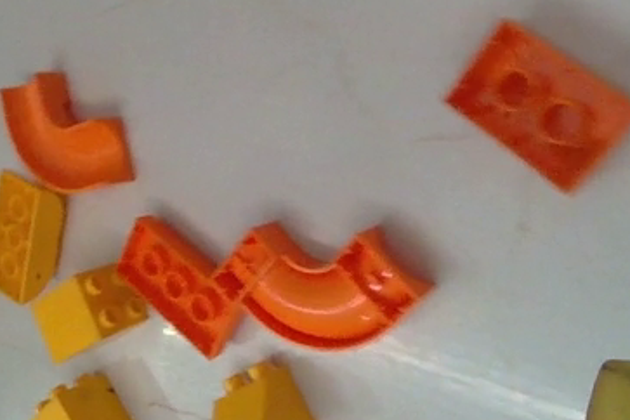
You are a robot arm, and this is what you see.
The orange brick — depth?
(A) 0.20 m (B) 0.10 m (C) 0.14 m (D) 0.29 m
(A) 0.20 m

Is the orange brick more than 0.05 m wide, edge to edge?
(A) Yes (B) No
(B) No

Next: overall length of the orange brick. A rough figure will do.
0.05 m

